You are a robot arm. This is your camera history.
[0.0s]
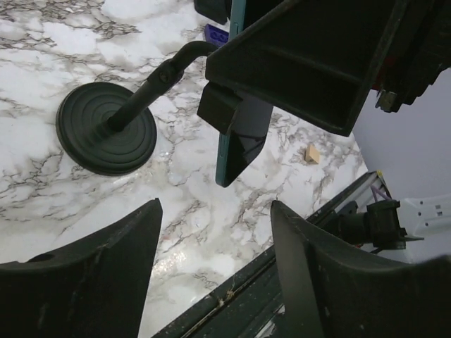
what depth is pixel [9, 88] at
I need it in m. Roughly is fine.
Approximately 0.28m.
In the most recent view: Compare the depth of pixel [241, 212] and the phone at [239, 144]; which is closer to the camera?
The phone at [239, 144].
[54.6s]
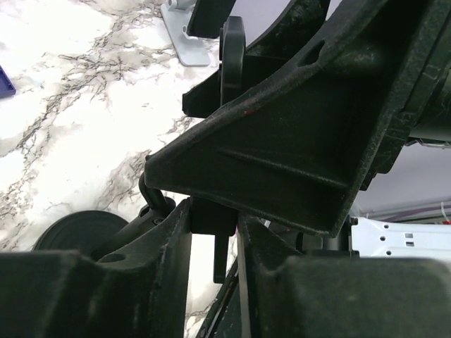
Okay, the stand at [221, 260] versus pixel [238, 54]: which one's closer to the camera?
Pixel [238, 54].
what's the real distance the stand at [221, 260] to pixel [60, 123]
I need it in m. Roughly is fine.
Approximately 0.27m.
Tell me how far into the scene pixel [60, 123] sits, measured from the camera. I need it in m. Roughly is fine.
Approximately 0.31m.
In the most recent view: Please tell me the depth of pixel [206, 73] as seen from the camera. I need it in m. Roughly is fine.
Approximately 0.49m.
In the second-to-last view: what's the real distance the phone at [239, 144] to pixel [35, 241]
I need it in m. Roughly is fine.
Approximately 0.22m.
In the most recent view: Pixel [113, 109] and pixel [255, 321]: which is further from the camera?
Pixel [113, 109].
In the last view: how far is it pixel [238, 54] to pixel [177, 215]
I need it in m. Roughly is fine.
Approximately 0.07m.
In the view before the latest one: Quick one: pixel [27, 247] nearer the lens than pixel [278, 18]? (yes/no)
No.
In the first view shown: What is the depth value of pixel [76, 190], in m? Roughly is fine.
Approximately 0.29m.
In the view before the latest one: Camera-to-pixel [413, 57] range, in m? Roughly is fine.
Approximately 0.11m.
